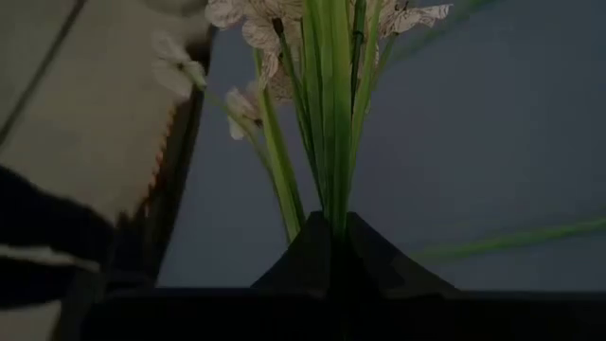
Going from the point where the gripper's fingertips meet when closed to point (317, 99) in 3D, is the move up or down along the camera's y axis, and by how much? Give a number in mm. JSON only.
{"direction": "up", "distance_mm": 42}

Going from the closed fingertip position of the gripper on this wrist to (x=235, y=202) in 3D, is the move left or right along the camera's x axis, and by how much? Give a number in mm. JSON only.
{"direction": "left", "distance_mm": 66}

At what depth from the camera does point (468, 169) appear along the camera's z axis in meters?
0.213

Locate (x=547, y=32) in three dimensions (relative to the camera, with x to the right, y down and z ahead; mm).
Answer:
(194, -111, 244)

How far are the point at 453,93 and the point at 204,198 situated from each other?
0.214m

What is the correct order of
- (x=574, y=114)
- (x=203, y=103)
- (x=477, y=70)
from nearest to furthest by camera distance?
1. (x=574, y=114)
2. (x=477, y=70)
3. (x=203, y=103)

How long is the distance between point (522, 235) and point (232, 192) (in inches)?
7.93

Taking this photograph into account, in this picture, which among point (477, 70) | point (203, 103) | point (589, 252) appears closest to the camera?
point (589, 252)

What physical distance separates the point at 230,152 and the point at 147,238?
0.095 metres

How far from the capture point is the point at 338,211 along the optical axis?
0.100 m

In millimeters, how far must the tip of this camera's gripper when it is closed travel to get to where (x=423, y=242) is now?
115

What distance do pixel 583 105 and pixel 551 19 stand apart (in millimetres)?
86

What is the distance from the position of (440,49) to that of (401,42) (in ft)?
0.114

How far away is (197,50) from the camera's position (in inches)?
12.82

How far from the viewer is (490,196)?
20.2 cm

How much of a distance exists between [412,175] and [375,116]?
2.26 inches

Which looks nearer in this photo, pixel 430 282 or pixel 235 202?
pixel 430 282

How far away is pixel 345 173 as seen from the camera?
100 millimetres

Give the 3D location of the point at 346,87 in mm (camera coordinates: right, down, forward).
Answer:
(13, -27, 99)

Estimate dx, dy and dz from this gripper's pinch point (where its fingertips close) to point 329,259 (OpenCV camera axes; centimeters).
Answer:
(-0.5, 0.2, -3.8)

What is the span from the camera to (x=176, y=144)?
281mm

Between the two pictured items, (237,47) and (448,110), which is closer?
(448,110)

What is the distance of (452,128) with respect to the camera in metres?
0.228

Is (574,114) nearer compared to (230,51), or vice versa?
(574,114)

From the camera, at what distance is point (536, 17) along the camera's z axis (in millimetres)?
253

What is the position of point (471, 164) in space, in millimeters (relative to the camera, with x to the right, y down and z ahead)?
(115, -5, 213)

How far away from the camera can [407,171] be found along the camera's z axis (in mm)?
221
